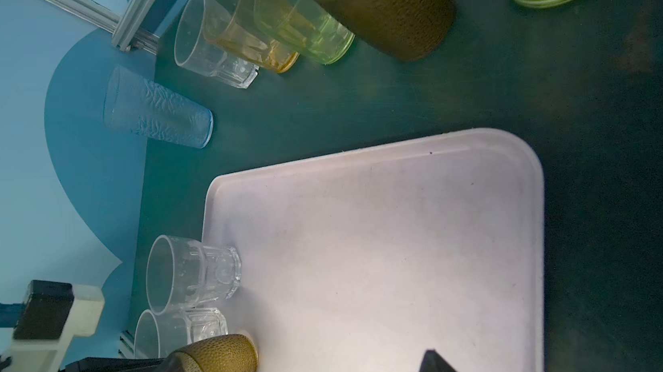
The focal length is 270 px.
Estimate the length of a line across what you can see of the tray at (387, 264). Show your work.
Actual size ≈ 26.8 cm
Edge pixels: (251, 335), (544, 285)
Apparent size = sqrt((544 - 251)^2 + (335 - 285)^2) = 297 px
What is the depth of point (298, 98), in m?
0.31
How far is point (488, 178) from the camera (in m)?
0.17
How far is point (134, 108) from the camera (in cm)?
36.5
